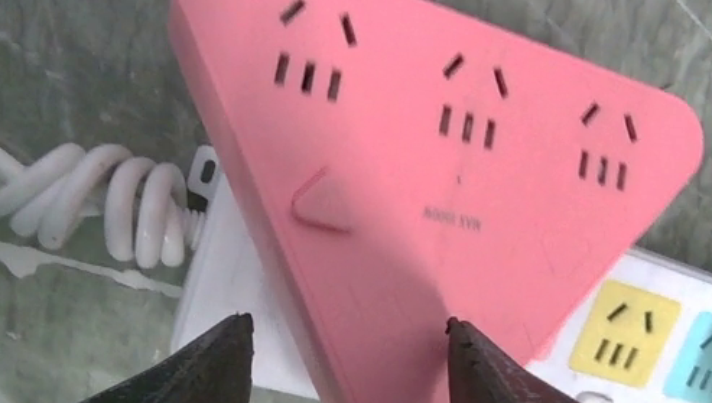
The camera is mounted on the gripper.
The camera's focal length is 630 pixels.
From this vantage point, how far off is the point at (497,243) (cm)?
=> roughly 15.7cm
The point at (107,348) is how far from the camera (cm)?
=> roughly 20.8cm
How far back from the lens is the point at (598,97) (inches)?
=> roughly 6.7in
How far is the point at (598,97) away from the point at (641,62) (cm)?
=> roughly 7.1cm
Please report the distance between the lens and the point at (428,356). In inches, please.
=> roughly 5.9in
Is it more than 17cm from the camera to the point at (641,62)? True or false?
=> true
